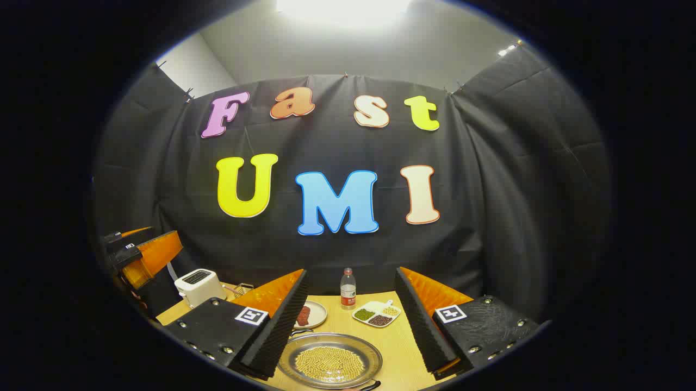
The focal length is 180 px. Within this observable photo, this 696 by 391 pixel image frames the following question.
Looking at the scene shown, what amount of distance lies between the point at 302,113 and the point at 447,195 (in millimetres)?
854

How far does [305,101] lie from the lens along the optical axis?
29.67 inches

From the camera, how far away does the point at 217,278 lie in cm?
48.9

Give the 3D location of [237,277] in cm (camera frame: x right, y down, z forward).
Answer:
(-54.3, 43.1, 63.6)

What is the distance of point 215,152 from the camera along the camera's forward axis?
651 mm

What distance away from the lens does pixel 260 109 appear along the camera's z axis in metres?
0.71

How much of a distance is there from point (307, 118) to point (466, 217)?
37.71 inches

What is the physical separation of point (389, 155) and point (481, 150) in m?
0.53

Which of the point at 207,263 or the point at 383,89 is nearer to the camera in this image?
the point at 207,263

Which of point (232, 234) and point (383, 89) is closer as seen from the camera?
point (232, 234)

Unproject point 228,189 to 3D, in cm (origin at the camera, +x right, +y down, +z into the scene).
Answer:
(-54.4, -5.1, 64.6)

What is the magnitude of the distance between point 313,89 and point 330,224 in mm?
817

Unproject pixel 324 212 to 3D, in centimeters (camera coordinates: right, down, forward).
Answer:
(-10.3, 5.9, 71.8)

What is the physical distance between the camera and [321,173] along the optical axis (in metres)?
0.73

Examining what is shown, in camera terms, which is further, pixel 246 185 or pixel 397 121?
pixel 397 121

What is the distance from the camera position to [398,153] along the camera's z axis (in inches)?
30.40

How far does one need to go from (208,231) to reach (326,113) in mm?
866

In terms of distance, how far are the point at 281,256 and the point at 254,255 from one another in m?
0.13

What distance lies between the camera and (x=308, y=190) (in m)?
0.72

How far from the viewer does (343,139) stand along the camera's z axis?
0.75 metres

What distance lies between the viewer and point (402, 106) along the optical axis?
80.7 centimetres
